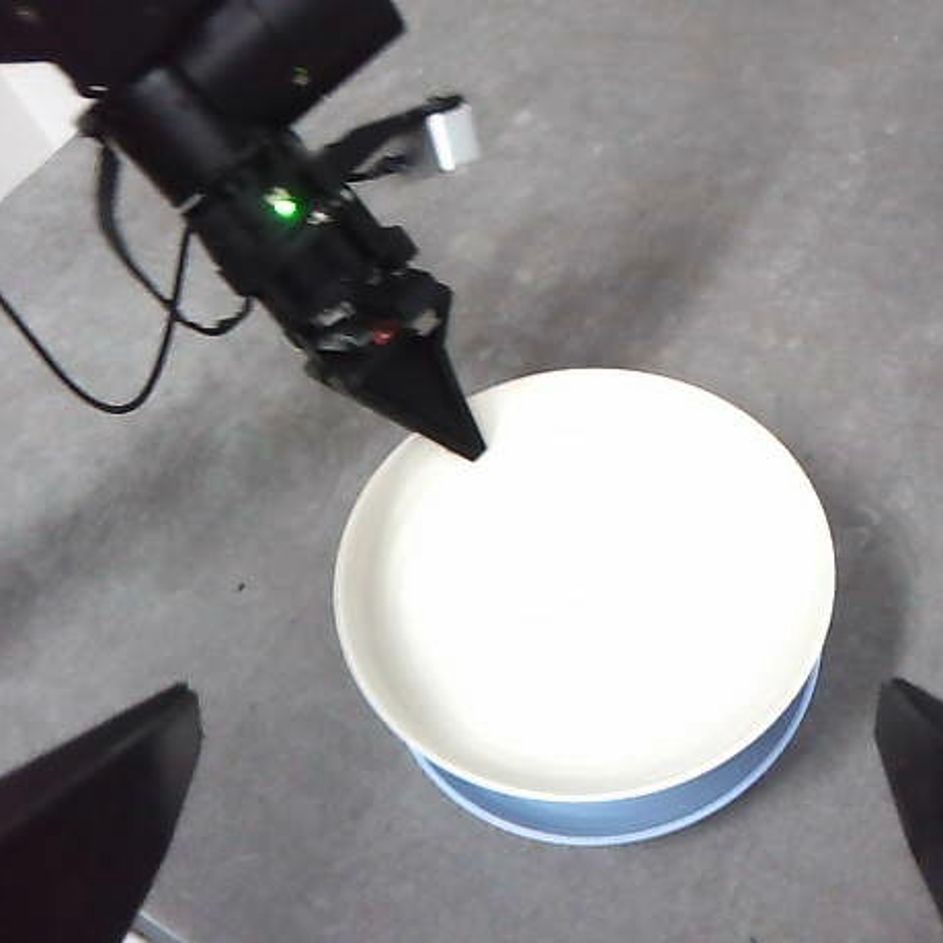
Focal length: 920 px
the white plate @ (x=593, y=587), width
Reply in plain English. The real-world width of the white plate @ (x=593, y=587) is close to 194 mm.
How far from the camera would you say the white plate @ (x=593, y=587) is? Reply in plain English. Measured from the camera, the white plate @ (x=593, y=587) is 393 mm away.
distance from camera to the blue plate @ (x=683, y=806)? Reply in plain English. Along the camera's viewing axis, the blue plate @ (x=683, y=806) is 356 mm out.
